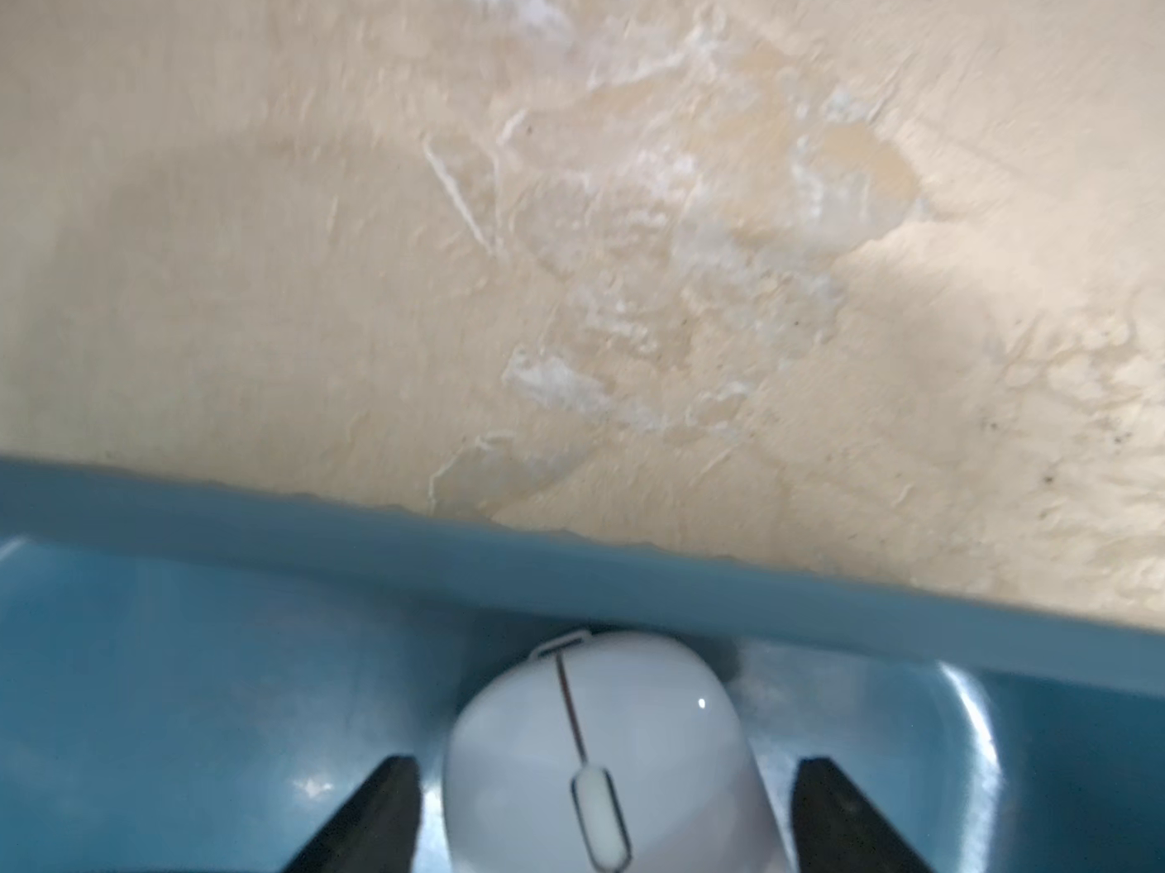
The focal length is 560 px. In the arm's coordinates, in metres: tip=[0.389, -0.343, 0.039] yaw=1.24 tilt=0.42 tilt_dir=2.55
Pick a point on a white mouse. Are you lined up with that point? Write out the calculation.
White mouse: pixel (618, 857)
Going straight down, the gripper lands at: (612, 782)
Gap right in the image ≈ 0.000 m
Gap up in the image ≈ -0.005 m
Image right, in the arm's axes = (cos(yaw), sin(yaw)) = (cos(1.24), sin(1.24)) = (0.325, 0.946)
Image up, in the arm's axes = (-sin(yaw), cos(yaw)) = (-0.946, 0.325)
Move = gap right × image right + gap up × image up = 0.000 × (0.325, 0.946) + (-0.005) × (-0.946, 0.325) = (0.005, -0.002) m
Goal = tip + move = (0.389, -0.343) + (0.005, -0.002) = (0.394, -0.345) m
Length of the move = √(0.005² + (-0.002)²) = 0.005 m
Lined up (within 0.02 m)? 0.005 < 0.02, so yes
